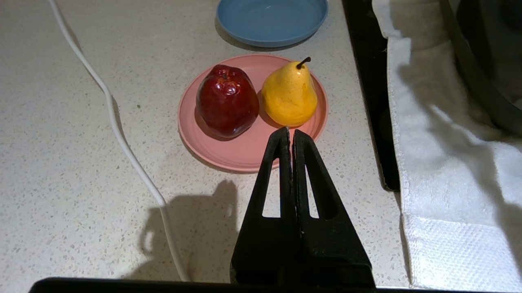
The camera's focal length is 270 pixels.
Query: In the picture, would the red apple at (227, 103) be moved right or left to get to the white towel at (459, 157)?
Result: Right.
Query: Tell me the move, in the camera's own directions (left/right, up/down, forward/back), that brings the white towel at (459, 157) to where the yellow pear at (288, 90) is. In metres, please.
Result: Left: 0.201 metres; up: 0.074 metres; back: 0.012 metres.
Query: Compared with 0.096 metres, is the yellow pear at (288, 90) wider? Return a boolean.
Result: False
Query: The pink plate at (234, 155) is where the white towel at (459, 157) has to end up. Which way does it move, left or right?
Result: Left.
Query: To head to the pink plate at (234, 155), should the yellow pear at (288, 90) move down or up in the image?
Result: Down.
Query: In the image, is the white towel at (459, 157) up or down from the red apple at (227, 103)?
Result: Down.
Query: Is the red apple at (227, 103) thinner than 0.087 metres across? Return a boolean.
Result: True
